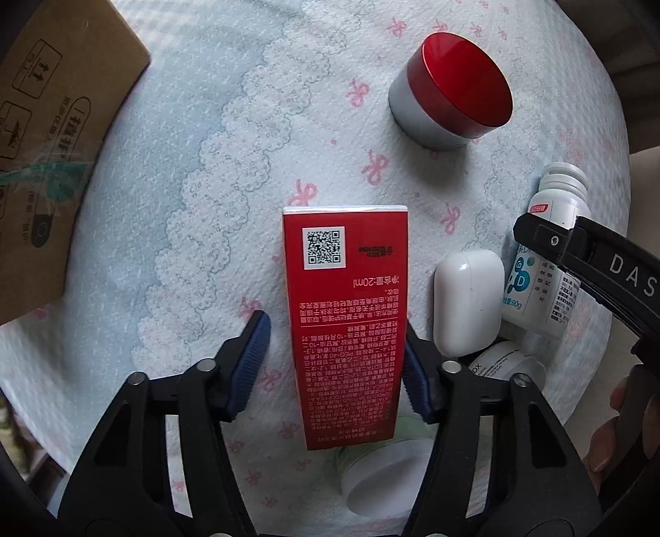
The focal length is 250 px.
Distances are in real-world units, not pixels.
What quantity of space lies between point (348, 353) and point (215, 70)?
14.5cm

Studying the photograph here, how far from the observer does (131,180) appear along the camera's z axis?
0.312 ft

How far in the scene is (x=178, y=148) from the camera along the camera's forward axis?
0.324 ft

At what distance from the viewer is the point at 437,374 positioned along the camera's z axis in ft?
0.242

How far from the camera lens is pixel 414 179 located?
0.120 m

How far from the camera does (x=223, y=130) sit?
0.102 m

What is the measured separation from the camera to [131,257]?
9.9 centimetres

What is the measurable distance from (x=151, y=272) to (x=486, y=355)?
0.196 m

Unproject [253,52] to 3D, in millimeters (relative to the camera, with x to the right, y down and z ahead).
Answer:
(-40, -105, 98)

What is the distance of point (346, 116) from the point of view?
11.1 cm

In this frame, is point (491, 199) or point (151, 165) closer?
point (151, 165)

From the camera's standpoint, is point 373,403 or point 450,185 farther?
point 450,185

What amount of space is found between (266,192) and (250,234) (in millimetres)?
20

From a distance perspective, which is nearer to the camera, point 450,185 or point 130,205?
point 130,205

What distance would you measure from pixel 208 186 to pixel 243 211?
0.021 meters

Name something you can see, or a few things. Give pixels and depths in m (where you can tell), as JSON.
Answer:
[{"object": "red-lidded grey jar", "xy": [452, 93], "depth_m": 0.084}, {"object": "cardboard box", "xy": [54, 153]}, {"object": "white earbud case", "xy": [468, 304], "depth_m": 0.113}, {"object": "red carton", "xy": [345, 314], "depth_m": 0.083}]

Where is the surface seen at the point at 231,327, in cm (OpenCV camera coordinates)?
(-4.8, 3.6, 11.3)

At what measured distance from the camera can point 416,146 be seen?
11.9cm
